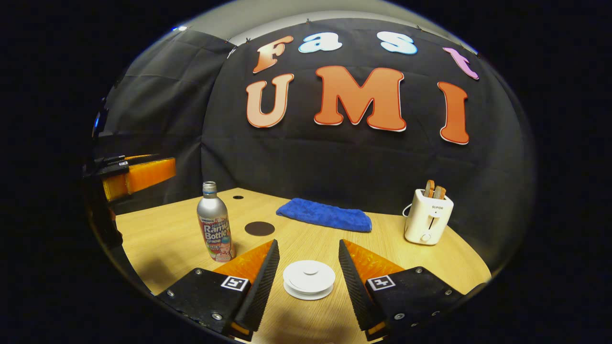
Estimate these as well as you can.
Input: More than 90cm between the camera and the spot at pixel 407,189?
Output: no
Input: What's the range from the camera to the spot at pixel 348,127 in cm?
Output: approx. 57.2cm
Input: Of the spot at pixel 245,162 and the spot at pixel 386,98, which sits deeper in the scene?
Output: the spot at pixel 245,162
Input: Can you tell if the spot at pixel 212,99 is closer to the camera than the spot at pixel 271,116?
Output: no
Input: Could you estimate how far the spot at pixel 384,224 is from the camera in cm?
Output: approx. 50.5cm
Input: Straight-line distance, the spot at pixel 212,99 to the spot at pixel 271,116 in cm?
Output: approx. 72.1cm
